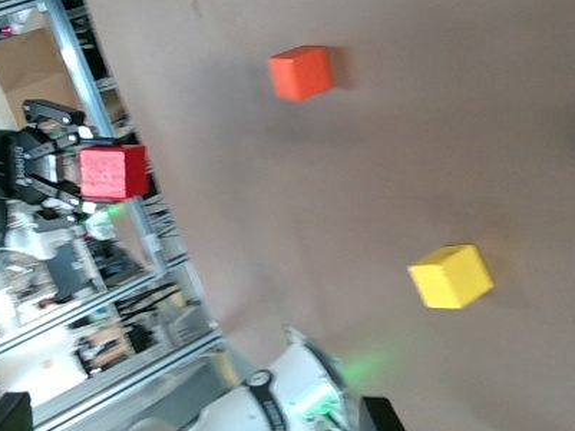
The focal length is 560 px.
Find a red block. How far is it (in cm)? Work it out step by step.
Position in the image: (105, 185)
Edges: (80, 174), (147, 171)
Apparent span = sqrt((147 - 80)**2 + (174 - 171)**2) = 67 px
Actual span ~ 5.9 cm
Distance from the camera = focal length * actual span / apparent span = 560 * 5.9 / 67 = 49.3 cm
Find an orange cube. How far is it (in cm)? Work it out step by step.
Position in the image: (301, 75)
Edges: (273, 80), (329, 66)
Apparent span = sqrt((329 - 273)**2 + (80 - 66)**2) = 58 px
Actual span ~ 6.6 cm
Distance from the camera = focal length * actual span / apparent span = 560 * 6.6 / 58 = 63.7 cm
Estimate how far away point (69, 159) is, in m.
0.49
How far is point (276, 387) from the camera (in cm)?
102.3
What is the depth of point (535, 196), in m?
0.46
